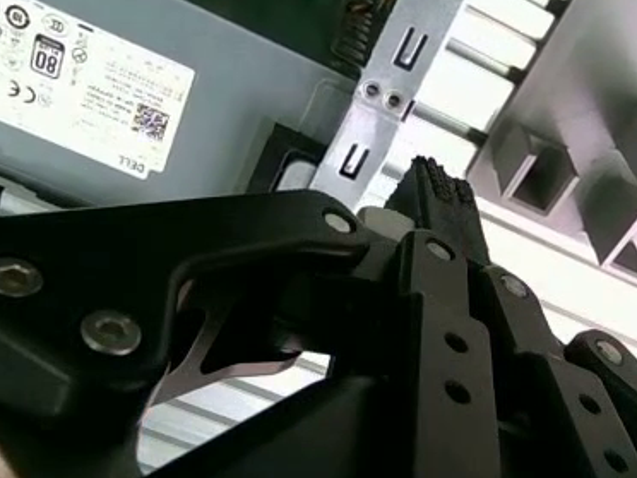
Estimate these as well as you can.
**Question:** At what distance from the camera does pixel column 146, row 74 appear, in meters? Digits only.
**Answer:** 0.211

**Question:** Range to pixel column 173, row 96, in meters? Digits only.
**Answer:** 0.213

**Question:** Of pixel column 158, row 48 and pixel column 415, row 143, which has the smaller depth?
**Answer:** pixel column 158, row 48

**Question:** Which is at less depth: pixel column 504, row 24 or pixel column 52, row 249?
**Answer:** pixel column 52, row 249

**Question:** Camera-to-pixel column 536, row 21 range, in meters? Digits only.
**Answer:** 0.337

